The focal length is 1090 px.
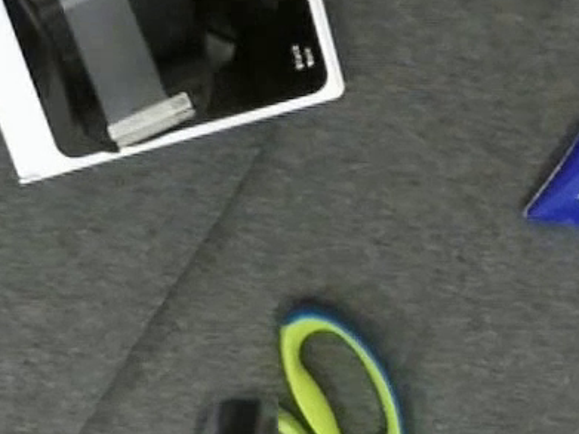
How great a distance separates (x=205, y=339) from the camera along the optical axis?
44.0 cm

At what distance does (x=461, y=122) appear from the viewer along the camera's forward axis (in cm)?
41.6

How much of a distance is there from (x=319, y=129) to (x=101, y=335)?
120 millimetres

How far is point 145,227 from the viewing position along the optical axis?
0.43 meters

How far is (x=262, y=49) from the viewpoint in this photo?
39.3cm

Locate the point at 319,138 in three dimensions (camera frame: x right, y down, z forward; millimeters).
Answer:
(12, -29, 419)

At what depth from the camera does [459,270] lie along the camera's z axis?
1.411ft

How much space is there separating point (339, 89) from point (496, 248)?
91mm

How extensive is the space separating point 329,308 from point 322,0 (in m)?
0.12

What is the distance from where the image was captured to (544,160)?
0.42m

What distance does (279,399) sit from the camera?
445mm

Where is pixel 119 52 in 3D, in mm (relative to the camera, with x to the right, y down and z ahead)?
(-49, -47, 328)

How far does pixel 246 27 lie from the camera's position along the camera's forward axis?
0.39 meters

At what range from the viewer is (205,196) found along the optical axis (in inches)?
16.67

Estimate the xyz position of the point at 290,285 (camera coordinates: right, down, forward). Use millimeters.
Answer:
(1, 27, 434)

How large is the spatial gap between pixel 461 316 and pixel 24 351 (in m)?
0.18
